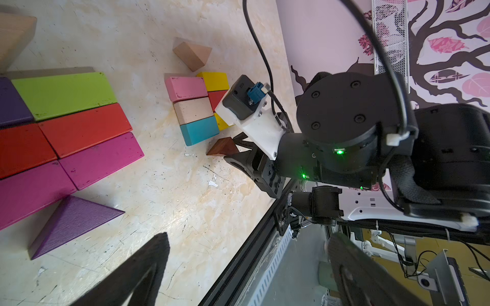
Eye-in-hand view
To bring the tool in line with the teal wooden block seen at (199, 130), nudge it left.
The approach depth from the fingertips to the purple triangle seen at (79, 215) is about 3.5 centimeters.
From the end effector fingertips to the green block seen at (57, 96) it is 18.7 centimeters.
